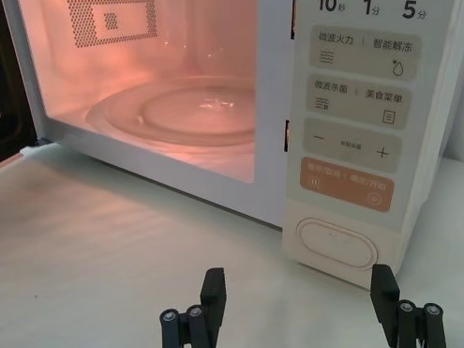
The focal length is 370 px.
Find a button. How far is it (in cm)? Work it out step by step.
Location: (334, 242)
Edge pixels: (297, 228), (377, 258)
Size in the image = sqrt((377 - 297)^2 + (258 - 228)^2) = 85 px
Actual size ≈ 5.7 cm
Distance from the camera = focal length * actual size / size in the image = 370 * 5.7 / 85 = 24.8 cm
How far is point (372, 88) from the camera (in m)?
0.20
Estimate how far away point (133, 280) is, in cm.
26.7
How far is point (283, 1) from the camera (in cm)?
20.4
